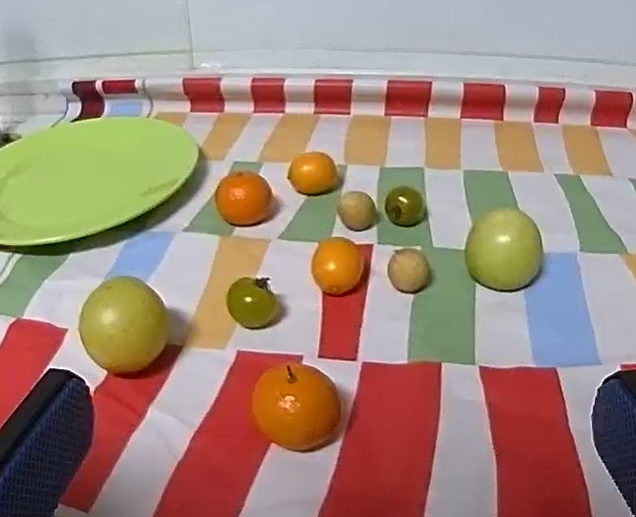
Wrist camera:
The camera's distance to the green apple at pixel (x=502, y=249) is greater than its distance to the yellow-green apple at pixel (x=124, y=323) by 5cm.
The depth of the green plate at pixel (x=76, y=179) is 50cm.
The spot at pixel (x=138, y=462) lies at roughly 27cm from the camera.
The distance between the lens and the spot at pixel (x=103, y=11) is 59cm.
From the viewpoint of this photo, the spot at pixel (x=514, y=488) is 25cm away.
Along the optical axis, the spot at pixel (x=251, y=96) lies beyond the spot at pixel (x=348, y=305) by 24cm.
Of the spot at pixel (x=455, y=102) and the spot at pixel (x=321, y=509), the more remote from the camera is the spot at pixel (x=455, y=102).
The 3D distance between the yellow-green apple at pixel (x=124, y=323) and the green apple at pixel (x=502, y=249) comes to 22cm.
